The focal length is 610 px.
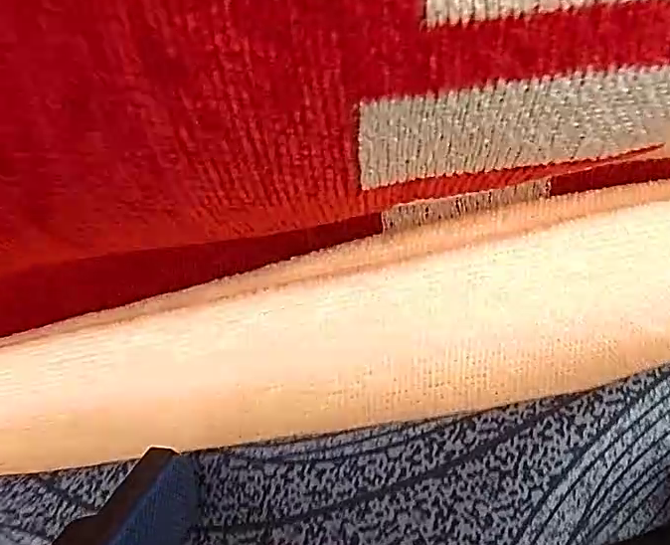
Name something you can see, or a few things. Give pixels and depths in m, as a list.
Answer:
- peach sheet (428, 316): 0.115 m

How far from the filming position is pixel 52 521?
12.5cm

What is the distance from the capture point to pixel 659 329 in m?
0.107

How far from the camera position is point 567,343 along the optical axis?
11.0 centimetres

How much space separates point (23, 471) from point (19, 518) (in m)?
0.012

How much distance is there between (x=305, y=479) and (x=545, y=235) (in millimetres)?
67

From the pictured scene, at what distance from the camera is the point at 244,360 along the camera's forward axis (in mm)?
121

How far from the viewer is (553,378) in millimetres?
109

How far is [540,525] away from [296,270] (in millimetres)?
68

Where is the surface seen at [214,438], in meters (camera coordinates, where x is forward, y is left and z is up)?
(0.122, 0.025, -0.034)

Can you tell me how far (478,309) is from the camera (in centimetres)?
11.4

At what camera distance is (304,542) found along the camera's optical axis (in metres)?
0.110

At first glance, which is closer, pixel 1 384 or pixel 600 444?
pixel 600 444

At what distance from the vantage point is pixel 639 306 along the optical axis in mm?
108

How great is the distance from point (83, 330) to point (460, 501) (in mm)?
88

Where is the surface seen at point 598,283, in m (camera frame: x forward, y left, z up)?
(0.110, -0.050, -0.002)

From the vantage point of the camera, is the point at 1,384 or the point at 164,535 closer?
the point at 164,535
